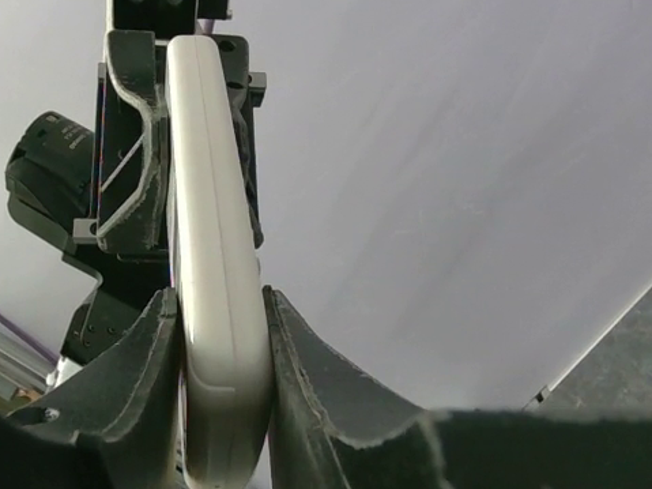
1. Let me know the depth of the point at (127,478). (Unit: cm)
6 centimetres
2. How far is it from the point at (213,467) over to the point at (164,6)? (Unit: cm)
23 centimetres
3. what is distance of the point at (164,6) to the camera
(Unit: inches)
11 inches
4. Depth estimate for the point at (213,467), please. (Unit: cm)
12 centimetres
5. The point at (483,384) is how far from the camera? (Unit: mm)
778 millimetres
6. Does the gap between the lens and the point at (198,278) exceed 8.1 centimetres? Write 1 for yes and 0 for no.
1
